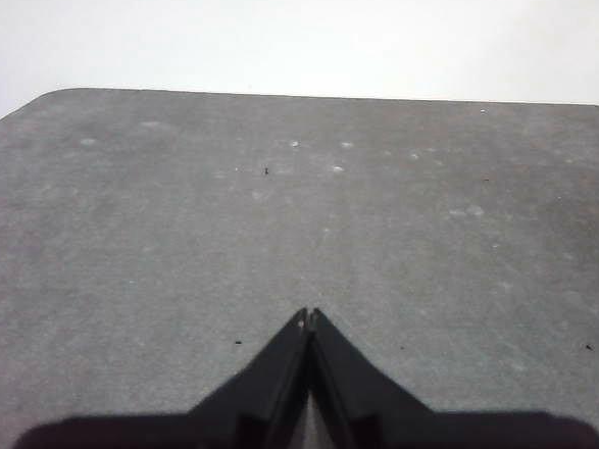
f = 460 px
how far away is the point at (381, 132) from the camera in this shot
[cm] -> 60.7 centimeters
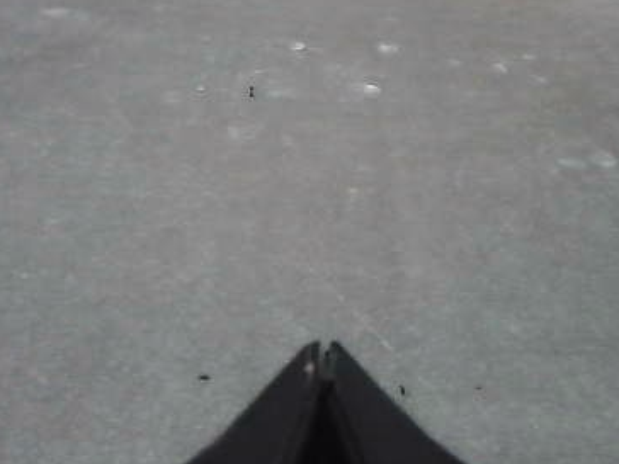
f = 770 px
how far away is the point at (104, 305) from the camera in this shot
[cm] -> 31.5 centimeters
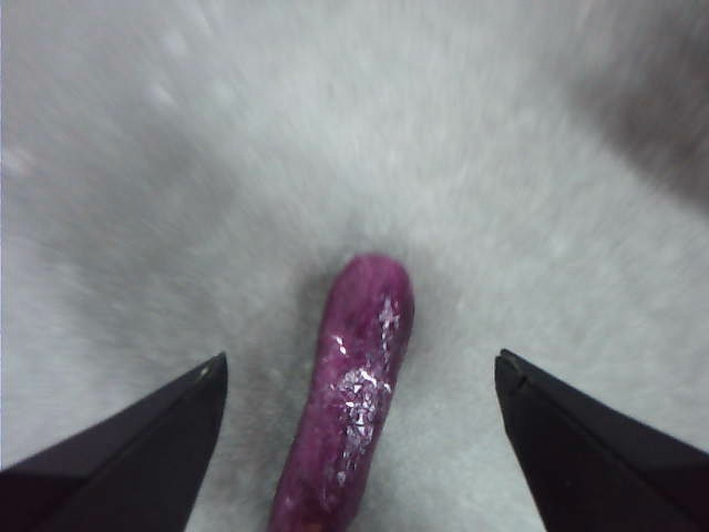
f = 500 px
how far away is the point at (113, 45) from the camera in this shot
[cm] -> 29.3 centimeters
